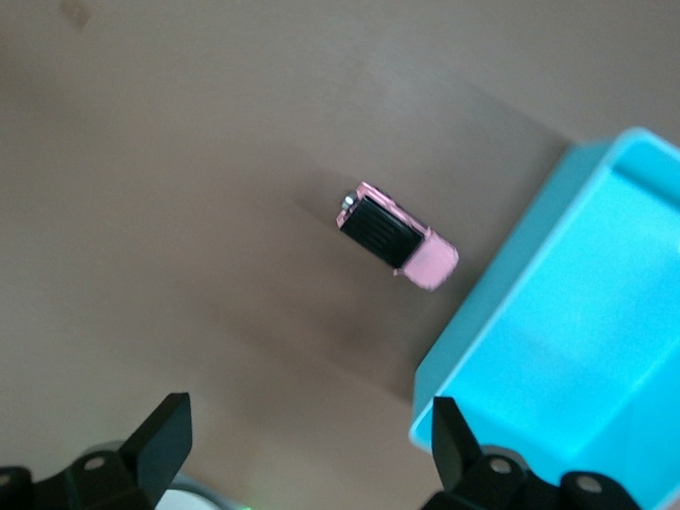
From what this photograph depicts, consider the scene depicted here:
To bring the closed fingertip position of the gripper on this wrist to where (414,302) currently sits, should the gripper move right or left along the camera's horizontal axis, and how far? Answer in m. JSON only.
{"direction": "right", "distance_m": 0.091}

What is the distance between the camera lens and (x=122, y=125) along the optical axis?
1.428ft

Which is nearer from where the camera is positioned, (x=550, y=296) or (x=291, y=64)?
(x=291, y=64)

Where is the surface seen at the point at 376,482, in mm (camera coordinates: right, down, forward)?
(44, 293, 528)

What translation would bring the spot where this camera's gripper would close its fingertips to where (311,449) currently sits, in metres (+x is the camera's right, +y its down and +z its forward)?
(-0.029, 0.188, 0.361)

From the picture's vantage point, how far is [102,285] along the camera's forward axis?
19.28 inches

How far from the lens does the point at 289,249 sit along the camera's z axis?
45.4 cm

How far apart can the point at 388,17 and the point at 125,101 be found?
0.922 ft

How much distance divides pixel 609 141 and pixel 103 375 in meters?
0.61

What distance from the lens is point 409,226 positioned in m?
0.39

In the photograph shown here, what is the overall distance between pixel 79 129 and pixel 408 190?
360 mm

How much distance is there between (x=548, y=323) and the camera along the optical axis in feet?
1.47

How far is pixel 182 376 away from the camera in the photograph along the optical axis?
1.685ft

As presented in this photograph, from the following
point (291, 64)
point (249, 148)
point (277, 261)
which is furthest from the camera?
point (277, 261)

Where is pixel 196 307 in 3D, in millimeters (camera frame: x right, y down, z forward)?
(-173, 60, 485)

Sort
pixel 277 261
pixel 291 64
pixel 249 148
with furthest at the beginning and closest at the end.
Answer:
1. pixel 277 261
2. pixel 249 148
3. pixel 291 64

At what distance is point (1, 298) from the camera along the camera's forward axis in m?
0.51

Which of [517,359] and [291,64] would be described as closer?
[291,64]

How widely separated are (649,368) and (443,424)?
45.0 cm

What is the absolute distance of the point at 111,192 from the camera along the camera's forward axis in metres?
0.46

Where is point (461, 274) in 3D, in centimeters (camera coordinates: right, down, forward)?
(12.9, 1.9, 44.4)

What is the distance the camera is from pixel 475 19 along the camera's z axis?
37.6cm

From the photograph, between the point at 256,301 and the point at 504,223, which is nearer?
the point at 504,223

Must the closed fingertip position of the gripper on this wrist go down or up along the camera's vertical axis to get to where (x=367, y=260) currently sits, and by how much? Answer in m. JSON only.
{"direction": "up", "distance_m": 0.055}

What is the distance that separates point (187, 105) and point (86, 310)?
283 millimetres

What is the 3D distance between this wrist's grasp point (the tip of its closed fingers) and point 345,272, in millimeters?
295

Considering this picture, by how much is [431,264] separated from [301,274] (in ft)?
0.48
